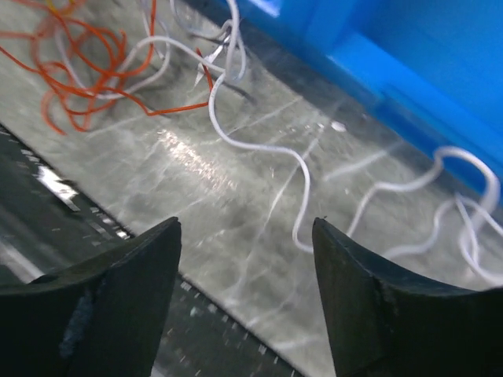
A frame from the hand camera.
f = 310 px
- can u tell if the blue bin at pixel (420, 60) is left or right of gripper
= right
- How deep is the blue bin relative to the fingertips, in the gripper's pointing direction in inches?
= 3.2
